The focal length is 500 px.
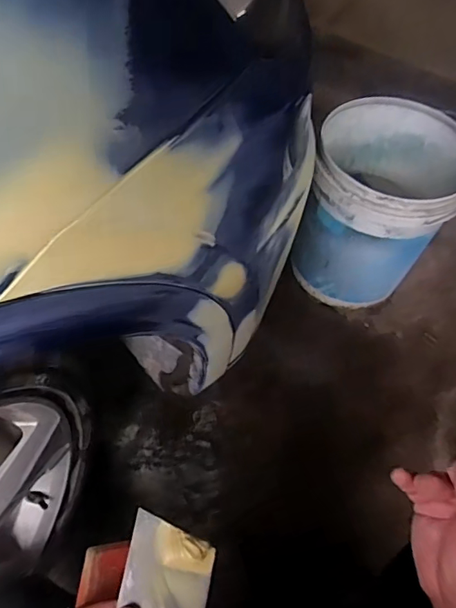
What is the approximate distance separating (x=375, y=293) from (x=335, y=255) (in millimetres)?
144

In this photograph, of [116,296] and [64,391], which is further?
[64,391]

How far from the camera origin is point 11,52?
18.3 cm

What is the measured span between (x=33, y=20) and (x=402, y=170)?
40.86 inches

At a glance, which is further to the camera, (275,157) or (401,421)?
(401,421)

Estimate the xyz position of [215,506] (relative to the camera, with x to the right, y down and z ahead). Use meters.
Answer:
(-0.023, 0.359, 0.869)

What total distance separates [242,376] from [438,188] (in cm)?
56.4

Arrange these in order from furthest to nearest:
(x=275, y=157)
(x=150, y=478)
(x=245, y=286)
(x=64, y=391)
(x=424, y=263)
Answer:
(x=424, y=263) > (x=150, y=478) > (x=64, y=391) > (x=245, y=286) > (x=275, y=157)

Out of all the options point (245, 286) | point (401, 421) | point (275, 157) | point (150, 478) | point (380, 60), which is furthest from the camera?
point (380, 60)

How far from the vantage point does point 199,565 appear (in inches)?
16.34

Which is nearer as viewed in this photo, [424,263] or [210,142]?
[210,142]

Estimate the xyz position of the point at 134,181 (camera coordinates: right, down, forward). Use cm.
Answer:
(-4.8, -6.3, 25.3)

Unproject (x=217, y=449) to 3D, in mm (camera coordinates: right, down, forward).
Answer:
(-21, 288, 972)

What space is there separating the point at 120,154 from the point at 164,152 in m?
0.035

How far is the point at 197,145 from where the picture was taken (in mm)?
290

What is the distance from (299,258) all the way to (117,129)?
0.902 metres

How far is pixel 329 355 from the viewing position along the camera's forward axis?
1.068 metres

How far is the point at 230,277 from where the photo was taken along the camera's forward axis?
428 millimetres

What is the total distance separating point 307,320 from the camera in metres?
1.080

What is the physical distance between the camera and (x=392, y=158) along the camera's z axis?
3.632 ft

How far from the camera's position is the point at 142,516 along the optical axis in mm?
429

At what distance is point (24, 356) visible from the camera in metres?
0.456

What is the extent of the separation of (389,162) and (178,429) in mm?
733
